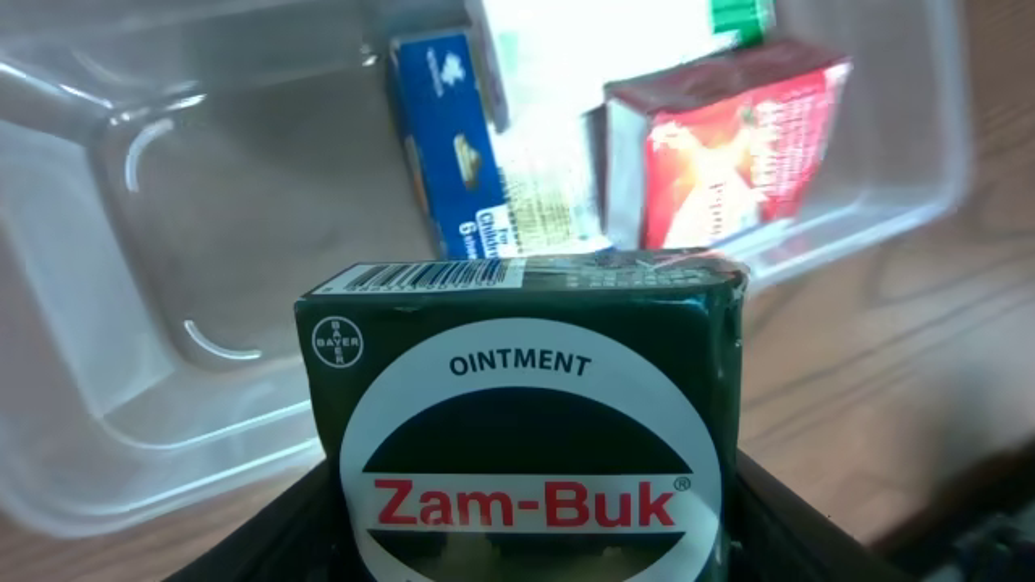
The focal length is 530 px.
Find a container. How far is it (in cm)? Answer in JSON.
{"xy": [206, 180], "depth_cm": 21.3}
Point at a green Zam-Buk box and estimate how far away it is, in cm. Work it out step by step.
Pixel: (526, 379)
Edge pixels: (316, 416), (738, 416)
Size in the image = 738 − 316 = 422 px
True size ≈ 5.9 cm
Depth = focal length × true size / size in the image = 530 × 5.9 / 422 = 7.4 cm
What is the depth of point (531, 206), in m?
0.206
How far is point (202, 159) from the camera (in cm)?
21.2
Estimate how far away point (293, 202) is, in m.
0.224
